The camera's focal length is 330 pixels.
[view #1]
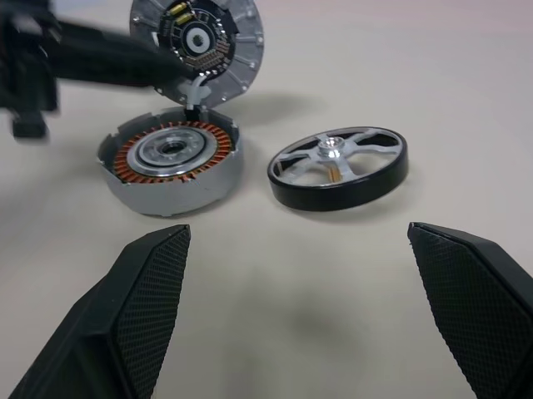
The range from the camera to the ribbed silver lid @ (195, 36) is 8.6 inches.
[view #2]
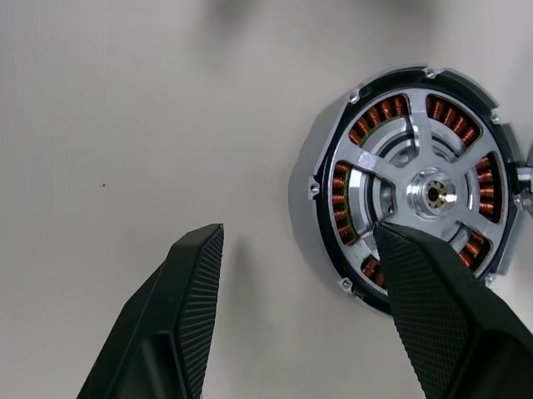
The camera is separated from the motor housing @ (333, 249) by 4.9 inches.
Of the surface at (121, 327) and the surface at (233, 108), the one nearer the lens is the surface at (121, 327).
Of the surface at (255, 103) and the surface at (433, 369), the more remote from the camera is the surface at (255, 103).
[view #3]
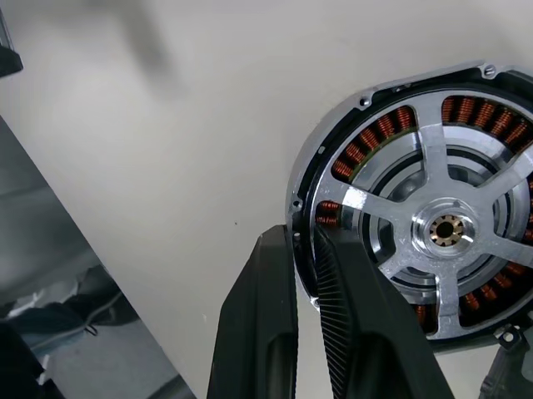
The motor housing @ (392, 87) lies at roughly 3.5 inches from the camera.
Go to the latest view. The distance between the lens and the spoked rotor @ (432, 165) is 3.3 inches.
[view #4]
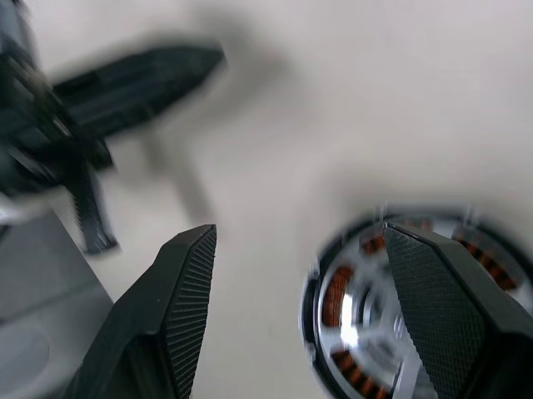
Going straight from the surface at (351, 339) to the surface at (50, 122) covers 6.2 inches.
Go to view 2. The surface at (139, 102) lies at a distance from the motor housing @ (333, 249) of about 3.6 inches.
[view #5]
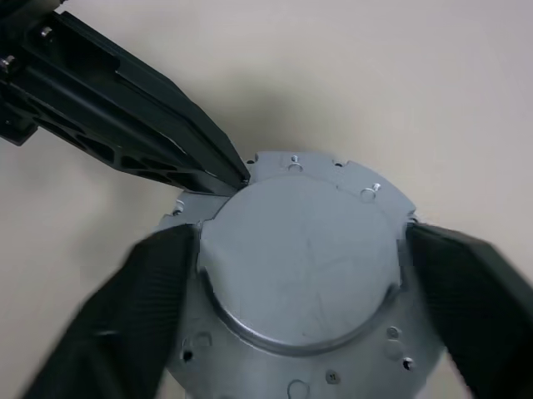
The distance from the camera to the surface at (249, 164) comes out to 4.4 inches.
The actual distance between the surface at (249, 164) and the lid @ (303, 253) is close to 1.5 inches.
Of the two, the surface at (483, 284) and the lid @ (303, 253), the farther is the lid @ (303, 253).
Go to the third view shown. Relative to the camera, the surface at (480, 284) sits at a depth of 3.6 inches.
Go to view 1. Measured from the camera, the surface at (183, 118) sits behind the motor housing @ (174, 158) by 1.6 inches.
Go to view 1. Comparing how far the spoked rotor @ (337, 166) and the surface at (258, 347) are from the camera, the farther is the spoked rotor @ (337, 166).
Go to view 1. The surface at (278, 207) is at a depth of 7.8 inches.
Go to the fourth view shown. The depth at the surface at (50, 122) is 5.4 inches.
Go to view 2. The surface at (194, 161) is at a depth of 5.0 inches.
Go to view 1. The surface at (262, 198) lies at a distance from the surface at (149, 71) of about 4.0 inches.
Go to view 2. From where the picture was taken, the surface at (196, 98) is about 5.0 inches away.
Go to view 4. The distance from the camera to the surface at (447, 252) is 2.9 inches.
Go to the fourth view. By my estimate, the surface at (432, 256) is 2.9 inches from the camera.
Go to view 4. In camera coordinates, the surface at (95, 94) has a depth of 5.4 inches.
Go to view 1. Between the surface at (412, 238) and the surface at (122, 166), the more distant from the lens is the surface at (122, 166).
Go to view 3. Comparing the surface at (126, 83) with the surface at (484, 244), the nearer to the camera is the surface at (484, 244).
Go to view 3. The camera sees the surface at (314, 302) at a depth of 4.0 inches.
